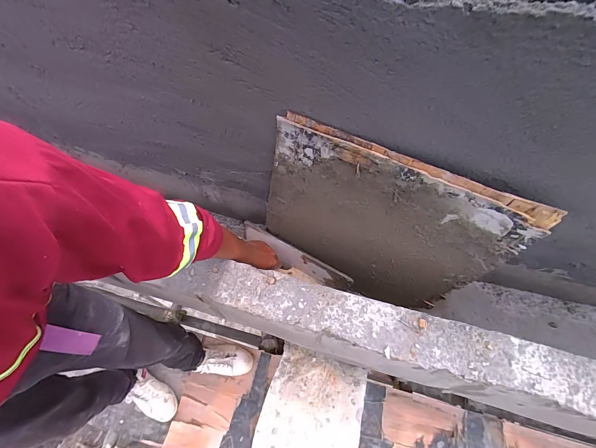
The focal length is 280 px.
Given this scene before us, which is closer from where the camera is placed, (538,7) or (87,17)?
(538,7)

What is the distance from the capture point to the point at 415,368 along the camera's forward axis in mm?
535

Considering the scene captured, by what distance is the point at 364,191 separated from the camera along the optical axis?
1.787 ft

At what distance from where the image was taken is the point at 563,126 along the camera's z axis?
0.370m

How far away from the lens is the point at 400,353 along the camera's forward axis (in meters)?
0.518

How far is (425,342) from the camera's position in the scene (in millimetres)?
521

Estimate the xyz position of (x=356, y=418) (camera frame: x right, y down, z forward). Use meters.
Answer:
(0.151, 0.499, 0.727)

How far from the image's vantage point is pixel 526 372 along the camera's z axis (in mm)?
493

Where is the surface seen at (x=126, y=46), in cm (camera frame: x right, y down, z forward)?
(-28.0, -29.1, 46.4)

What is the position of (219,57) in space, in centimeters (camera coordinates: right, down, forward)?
(-11.9, -25.4, 43.2)

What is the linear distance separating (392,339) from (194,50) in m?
0.594

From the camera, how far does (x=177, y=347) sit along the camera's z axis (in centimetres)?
79.8

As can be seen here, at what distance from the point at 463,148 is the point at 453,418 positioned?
104.5 cm

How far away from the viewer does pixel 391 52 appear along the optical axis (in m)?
0.357

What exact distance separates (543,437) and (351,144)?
4.161 feet

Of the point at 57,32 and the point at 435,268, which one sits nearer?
the point at 57,32

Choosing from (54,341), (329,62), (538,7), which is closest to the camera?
(538,7)

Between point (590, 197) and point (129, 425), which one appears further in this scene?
point (129, 425)

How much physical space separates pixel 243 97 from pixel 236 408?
3.561ft

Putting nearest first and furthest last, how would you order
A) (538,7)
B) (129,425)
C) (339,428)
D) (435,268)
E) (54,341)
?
(538,7) < (54,341) < (435,268) < (339,428) < (129,425)

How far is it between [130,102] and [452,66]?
0.585m

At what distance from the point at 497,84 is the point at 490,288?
27.23 inches

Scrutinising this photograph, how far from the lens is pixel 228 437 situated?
1022 millimetres
